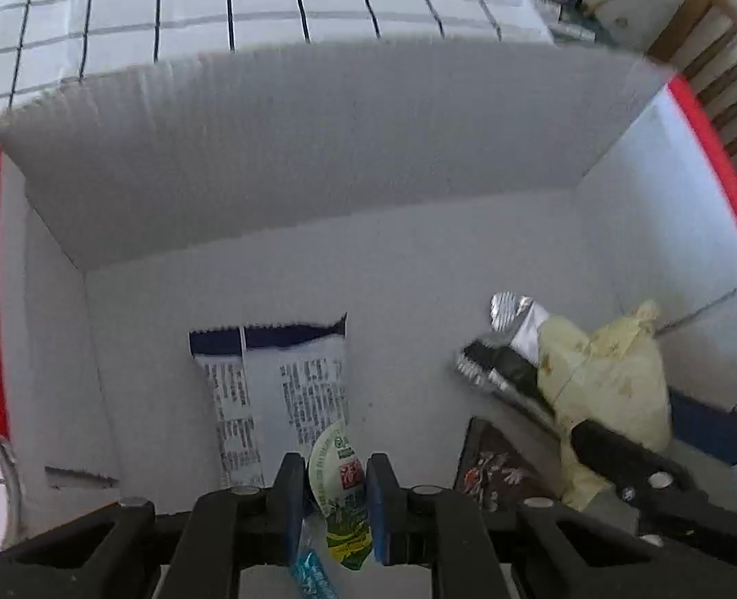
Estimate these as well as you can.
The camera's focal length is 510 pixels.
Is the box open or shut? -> The box is open at the top.
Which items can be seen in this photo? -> A cardboard box, several packets and wrappers, a crumpled pale yellow item, black gripper jaws and a checked cloth are visible.
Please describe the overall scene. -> The camera looks down into a pale box with a few packets and wrappers scattered on its floor. Black gripper jaws reach in from the bottom of the view, with a small green, white and yellow item at their tips. A white cloth with dark lines lies beyond the box.
What's the depth to the white cardboard box located at x=314, y=141? -> Approx. 7.6 in
Between the white-and-navy packet located at x=283, y=391 and the silver packet located at x=512, y=333, which is nearer the lens? -> The white-and-navy packet
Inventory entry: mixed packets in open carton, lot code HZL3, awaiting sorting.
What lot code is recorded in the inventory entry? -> The recorded lot code is HZL3.
